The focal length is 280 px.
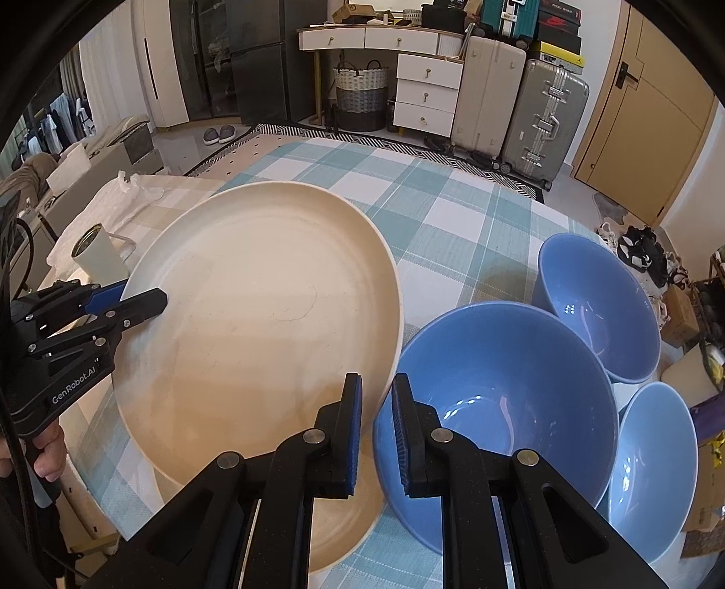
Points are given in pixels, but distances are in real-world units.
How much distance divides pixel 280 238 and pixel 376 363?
0.105m

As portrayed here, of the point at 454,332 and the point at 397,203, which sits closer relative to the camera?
the point at 454,332

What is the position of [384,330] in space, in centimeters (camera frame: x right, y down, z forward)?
(1.2, 1.9, 14.9)

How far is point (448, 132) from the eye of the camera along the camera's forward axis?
1489 mm

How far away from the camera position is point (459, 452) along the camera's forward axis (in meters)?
0.063

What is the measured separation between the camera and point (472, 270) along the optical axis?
336 mm

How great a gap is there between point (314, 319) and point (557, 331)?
0.592 ft

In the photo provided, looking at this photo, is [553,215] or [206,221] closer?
[206,221]

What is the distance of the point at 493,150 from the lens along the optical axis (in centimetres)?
142.9

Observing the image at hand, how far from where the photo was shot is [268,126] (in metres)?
1.837

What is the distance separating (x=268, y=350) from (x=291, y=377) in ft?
0.072

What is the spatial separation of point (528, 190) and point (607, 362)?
1511 millimetres

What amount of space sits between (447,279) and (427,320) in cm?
6.6

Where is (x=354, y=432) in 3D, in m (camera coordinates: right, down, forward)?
(-0.003, 0.042, 0.079)

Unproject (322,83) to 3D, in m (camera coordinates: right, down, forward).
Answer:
(-0.322, -1.606, 1.679)

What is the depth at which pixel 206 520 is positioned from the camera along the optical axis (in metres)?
0.040

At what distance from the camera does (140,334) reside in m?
0.157

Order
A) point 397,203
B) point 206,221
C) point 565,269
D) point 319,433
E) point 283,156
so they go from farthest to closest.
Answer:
point 283,156 → point 397,203 → point 565,269 → point 206,221 → point 319,433

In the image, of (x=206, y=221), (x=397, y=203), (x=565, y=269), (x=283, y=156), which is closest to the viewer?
(x=206, y=221)

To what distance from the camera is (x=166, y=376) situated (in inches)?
5.94

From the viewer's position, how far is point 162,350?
15.8 cm

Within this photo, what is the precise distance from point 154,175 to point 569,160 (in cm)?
258.2

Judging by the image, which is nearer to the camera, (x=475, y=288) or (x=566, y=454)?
(x=566, y=454)
